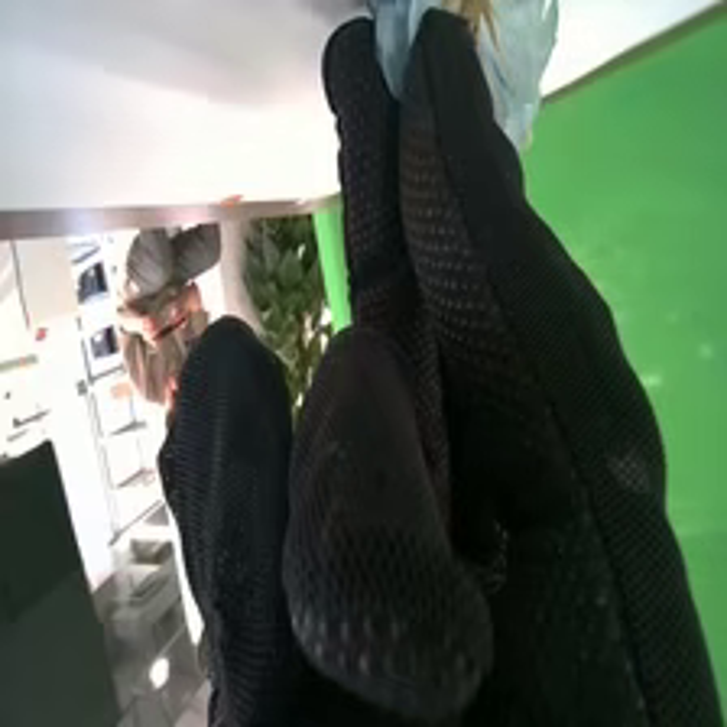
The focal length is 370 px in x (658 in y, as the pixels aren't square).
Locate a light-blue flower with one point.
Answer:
[520,66]

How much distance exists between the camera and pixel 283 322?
2969 millimetres

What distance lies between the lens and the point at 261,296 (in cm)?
300.6

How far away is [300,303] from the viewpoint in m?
2.908

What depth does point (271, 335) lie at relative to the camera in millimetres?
3018
